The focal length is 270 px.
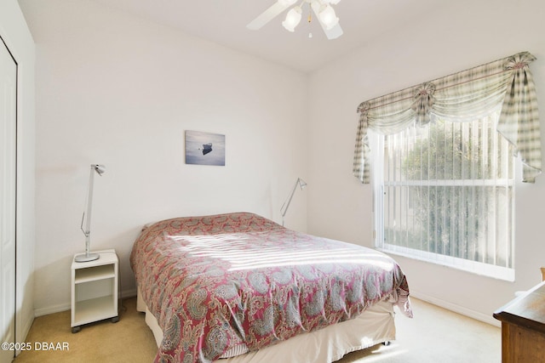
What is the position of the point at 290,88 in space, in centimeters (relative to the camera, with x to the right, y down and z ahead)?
(27, -137, 405)

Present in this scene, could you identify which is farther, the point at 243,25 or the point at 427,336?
the point at 243,25

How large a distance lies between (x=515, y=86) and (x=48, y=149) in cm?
391

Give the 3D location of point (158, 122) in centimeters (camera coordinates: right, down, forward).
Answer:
(-123, -64, 296)

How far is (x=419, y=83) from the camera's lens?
2812mm

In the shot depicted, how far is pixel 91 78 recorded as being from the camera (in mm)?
2611

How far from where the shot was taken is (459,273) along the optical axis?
2506 mm

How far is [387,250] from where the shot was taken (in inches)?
125

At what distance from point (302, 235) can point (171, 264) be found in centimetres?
134

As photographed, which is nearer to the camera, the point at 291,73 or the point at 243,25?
the point at 243,25

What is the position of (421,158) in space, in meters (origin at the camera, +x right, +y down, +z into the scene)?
(1.56, -0.24, 2.85)

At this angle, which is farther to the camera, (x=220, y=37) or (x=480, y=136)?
(x=220, y=37)

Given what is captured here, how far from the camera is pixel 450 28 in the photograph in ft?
8.44

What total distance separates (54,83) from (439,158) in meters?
3.66

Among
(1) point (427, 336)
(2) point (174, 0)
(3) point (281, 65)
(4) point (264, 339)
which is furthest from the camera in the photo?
(3) point (281, 65)

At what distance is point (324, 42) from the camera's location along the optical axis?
3.32m

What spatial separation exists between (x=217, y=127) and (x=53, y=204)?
5.89ft

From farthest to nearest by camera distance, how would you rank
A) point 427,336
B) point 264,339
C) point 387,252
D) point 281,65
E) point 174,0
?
point 281,65 > point 387,252 > point 174,0 > point 427,336 > point 264,339

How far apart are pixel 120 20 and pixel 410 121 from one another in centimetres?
314

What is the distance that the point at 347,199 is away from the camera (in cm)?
359

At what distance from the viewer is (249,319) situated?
1.36m

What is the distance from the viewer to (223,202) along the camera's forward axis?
3396 millimetres

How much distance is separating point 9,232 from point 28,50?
1.44 meters
